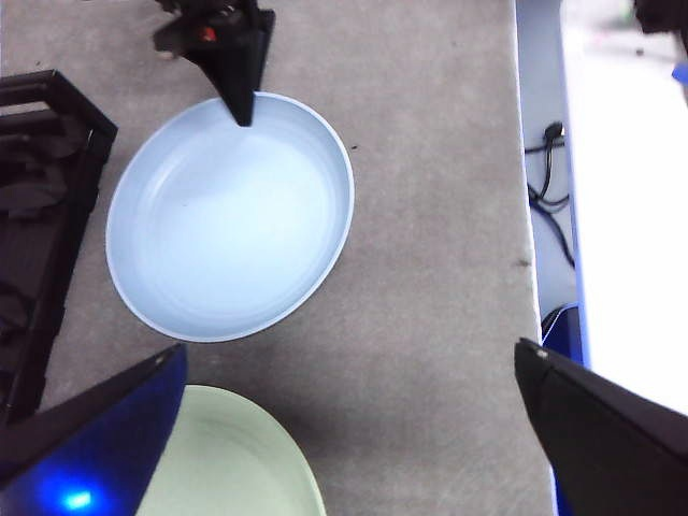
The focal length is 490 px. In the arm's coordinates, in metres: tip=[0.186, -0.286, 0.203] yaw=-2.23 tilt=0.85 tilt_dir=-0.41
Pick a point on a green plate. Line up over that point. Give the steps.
Green plate: at (231, 457)
Going straight down, the gripper lands at: (437, 435)
Gap right in the picture ≈ -0.133 m
Gap up in the picture ≈ -0.009 m
Picture right, in the arm's axes = (cos(yaw), sin(yaw)) = (cos(-2.23), sin(-2.23)) = (-0.612, -0.790)
Picture up, in the arm's axes = (-sin(yaw), cos(yaw)) = (0.790, -0.612)
Move = gap right × picture right + gap up × picture up = -0.133 × (-0.612, -0.790) + (-0.009) × (0.790, -0.612) = (0.074, 0.111) m
Goal = tip + move = (0.186, -0.286) + (0.074, 0.111) = (0.260, -0.175) m
Distance to move = √(0.074² + 0.111²) = 0.133 m
Lined up already (within 0.02 m)? 0.133 ≥ 0.02, so no
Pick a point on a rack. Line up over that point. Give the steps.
Rack: at (31, 214)
Going straight down, the gripper lands at: (437, 435)
Gap right in the picture ≈ -0.336 m
Gap up in the picture ≈ 0.192 m
Picture right, in the arm's axes = (cos(yaw), sin(yaw)) = (cos(-2.23), sin(-2.23)) = (-0.612, -0.790)
Picture up, in the arm's axes = (-sin(yaw), cos(yaw)) = (0.790, -0.612)
Move = gap right × picture right + gap up × picture up = -0.336 × (-0.612, -0.790) + 0.192 × (0.790, -0.612) = (0.357, 0.148) m
Goal = tip + move = (0.186, -0.286) + (0.357, 0.148) = (0.543, -0.138) m
Distance to move = √(0.357² + 0.148²) = 0.386 m
Lined up already (within 0.02 m)? 0.386 ≥ 0.02, so no
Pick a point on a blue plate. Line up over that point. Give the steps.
Blue plate: at (227, 214)
Going straight down, the gripper lands at: (437, 435)
Gap right in the picture ≈ -0.154 m
Gap up in the picture ≈ 0.172 m
Picture right, in the arm's axes = (cos(yaw), sin(yaw)) = (cos(-2.23), sin(-2.23)) = (-0.612, -0.790)
Picture up, in the arm's axes = (-sin(yaw), cos(yaw)) = (0.790, -0.612)
Move = gap right × picture right + gap up × picture up = -0.154 × (-0.612, -0.790) + 0.172 × (0.790, -0.612) = (0.230, 0.016) m
Goal = tip + move = (0.186, -0.286) + (0.230, 0.016) = (0.416, -0.270) m
Distance to move = √(0.230² + 0.016²) = 0.231 m
Lined up already (within 0.02 m)? 0.231 ≥ 0.02, so no
